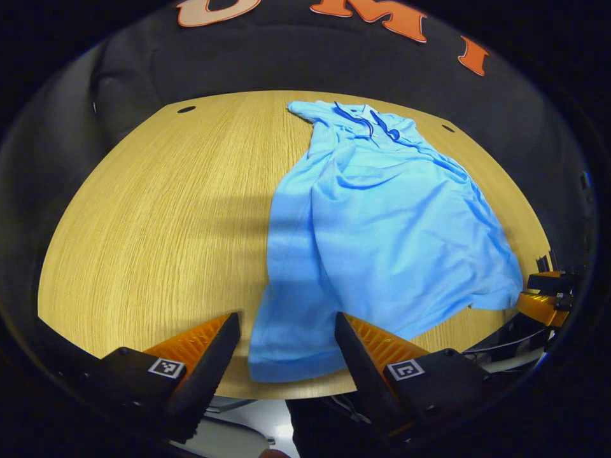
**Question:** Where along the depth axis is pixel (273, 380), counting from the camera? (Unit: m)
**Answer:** approximately 0.117 metres

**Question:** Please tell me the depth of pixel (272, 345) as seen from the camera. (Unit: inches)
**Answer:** approximately 5.3 inches

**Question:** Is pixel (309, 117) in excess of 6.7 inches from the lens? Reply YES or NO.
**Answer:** YES

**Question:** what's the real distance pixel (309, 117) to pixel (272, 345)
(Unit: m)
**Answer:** approximately 0.420 metres

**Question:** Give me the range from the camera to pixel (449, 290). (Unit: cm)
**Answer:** approximately 16.6 centimetres

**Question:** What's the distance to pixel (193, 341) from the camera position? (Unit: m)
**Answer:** approximately 0.089 metres

